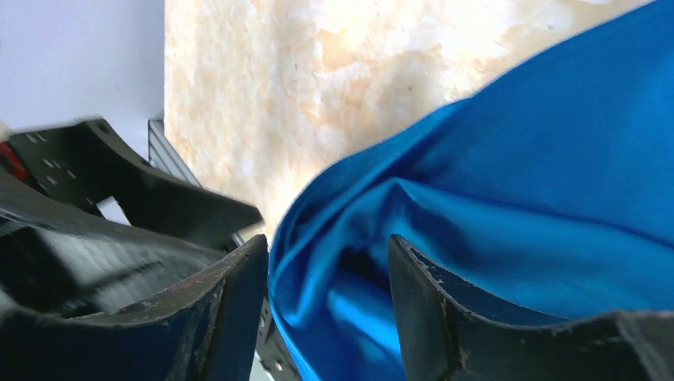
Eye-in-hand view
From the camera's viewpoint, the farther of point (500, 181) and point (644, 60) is point (500, 181).
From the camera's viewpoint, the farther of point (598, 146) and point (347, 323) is point (347, 323).
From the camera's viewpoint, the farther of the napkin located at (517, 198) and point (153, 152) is point (153, 152).
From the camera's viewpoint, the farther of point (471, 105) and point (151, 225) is point (151, 225).
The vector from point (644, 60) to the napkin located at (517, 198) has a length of 6.9 cm.
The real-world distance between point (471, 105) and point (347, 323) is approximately 12.5 cm.
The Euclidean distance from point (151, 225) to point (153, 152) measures 41.9 cm.
